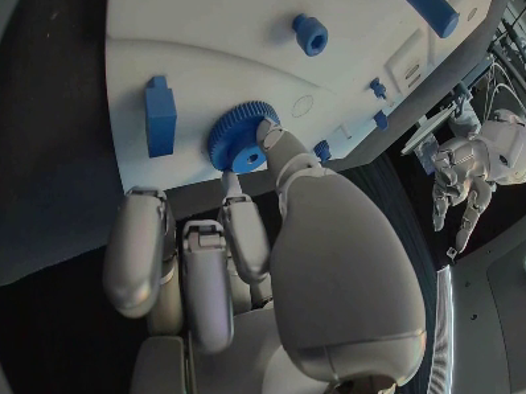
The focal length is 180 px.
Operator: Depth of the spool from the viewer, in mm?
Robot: Approximately 61 mm.
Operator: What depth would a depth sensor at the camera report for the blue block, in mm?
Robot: Approximately 57 mm.
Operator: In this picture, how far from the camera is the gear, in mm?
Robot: Approximately 118 mm.
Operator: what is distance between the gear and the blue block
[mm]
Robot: Approximately 64 mm.
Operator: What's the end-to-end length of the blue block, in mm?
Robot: Approximately 31 mm.
